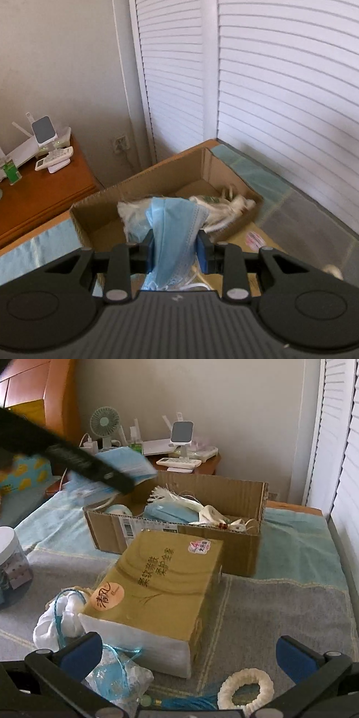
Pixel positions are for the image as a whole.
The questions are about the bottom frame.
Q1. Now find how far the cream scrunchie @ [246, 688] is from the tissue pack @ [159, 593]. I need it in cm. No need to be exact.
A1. My estimate is 11 centimetres.

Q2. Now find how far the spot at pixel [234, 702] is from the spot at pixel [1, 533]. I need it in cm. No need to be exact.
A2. My estimate is 34 centimetres.

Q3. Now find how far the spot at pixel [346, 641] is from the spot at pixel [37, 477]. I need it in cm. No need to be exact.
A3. My estimate is 100 centimetres.

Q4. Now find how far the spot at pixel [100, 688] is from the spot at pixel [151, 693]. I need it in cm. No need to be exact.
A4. My estimate is 4 centimetres.

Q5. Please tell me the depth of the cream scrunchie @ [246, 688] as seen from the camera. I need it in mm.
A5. 191 millimetres or so.

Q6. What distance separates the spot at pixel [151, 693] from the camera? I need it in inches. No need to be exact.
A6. Its depth is about 8 inches.

